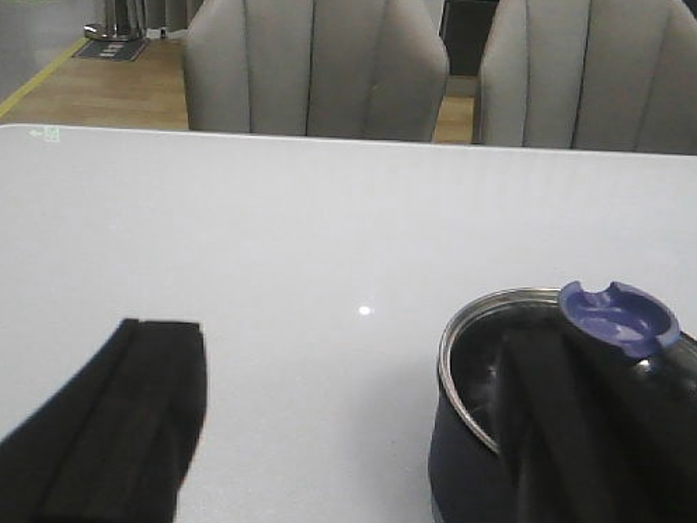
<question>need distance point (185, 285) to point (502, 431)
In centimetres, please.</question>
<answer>50.8 cm.</answer>
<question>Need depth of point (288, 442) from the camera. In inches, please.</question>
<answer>17.7 in.</answer>
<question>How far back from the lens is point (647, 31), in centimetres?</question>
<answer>127.2 cm.</answer>
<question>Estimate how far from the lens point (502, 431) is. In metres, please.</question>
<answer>0.105 m.</answer>
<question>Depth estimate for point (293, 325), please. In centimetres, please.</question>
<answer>55.2 cm.</answer>
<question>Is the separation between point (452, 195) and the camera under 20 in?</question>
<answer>Nope.</answer>
